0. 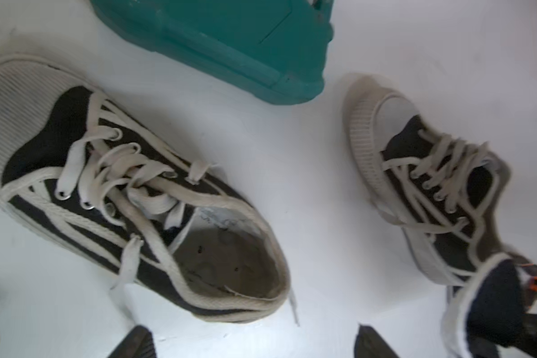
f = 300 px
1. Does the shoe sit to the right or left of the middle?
left
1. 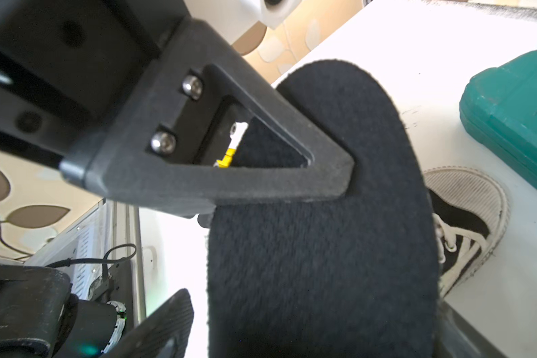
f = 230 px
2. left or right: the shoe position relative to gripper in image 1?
right
